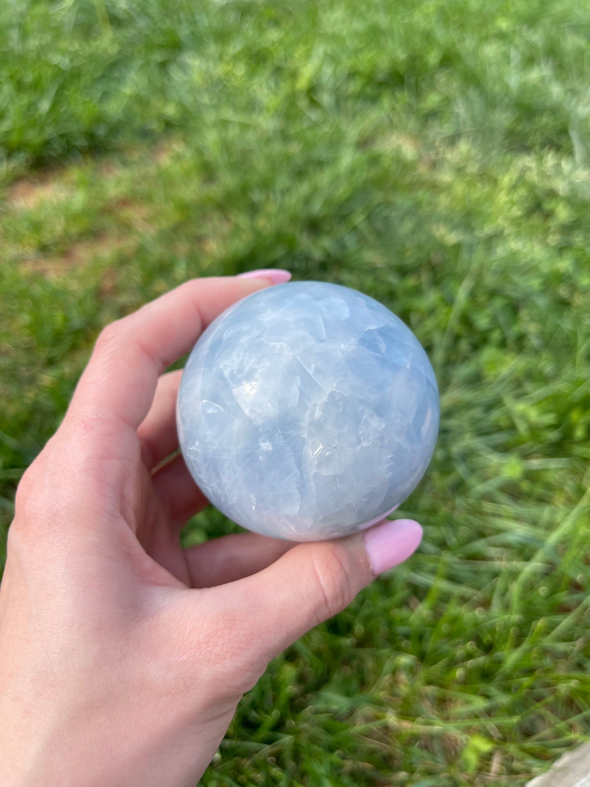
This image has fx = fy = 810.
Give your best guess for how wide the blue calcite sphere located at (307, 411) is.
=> Approx. 0.07 meters.
